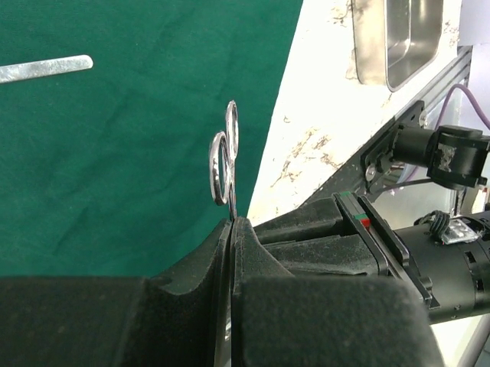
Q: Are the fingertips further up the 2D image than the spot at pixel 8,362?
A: Yes.
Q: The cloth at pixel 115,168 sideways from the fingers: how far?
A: Approximately 3.7 inches to the left.
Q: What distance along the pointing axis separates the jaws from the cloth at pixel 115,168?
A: 3.1 inches forward.
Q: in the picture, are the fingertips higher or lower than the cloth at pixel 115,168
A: In the picture, the fingertips appear lower than the cloth at pixel 115,168.
